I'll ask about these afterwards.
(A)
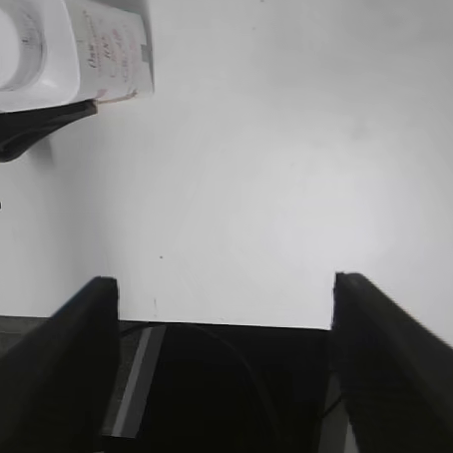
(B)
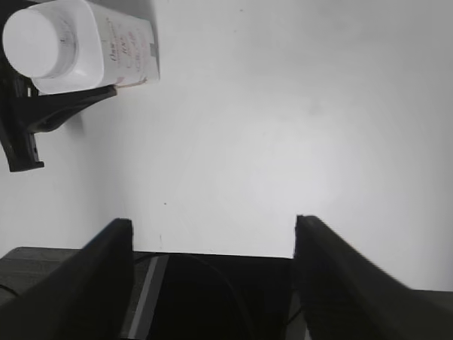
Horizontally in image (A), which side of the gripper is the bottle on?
left
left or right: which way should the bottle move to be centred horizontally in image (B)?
right
